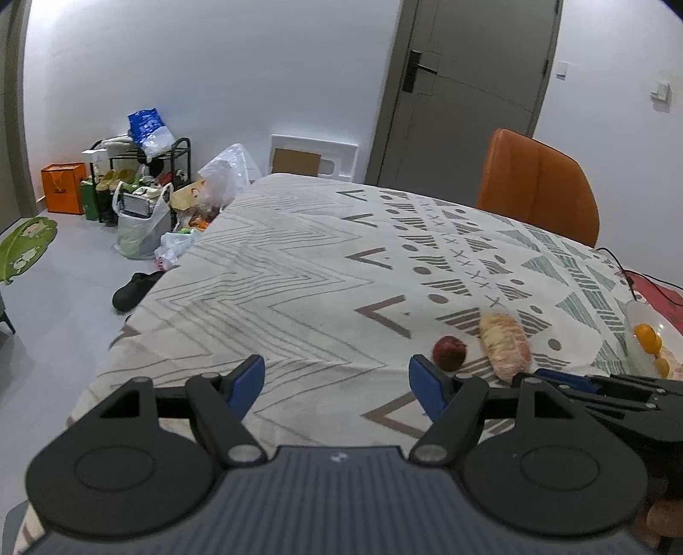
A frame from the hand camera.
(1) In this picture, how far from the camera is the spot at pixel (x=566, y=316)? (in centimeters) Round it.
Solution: 29 cm
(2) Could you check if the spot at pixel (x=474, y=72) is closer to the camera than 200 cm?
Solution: Yes
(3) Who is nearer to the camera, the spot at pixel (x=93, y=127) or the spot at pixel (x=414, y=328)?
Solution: The spot at pixel (x=414, y=328)
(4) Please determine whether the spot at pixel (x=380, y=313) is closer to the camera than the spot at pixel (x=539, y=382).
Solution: No
